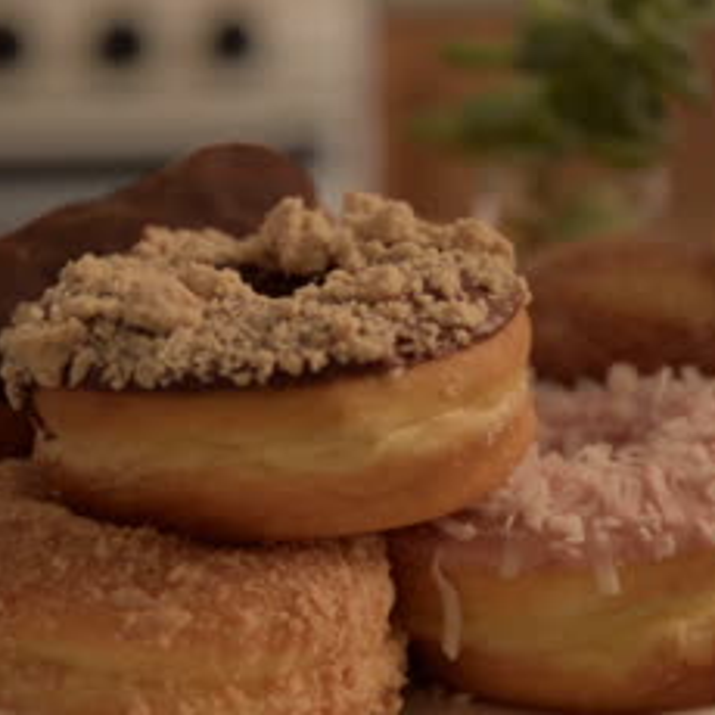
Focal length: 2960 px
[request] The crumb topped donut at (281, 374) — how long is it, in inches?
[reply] 3.4 in.
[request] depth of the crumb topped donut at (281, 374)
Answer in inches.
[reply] 19.1 in.
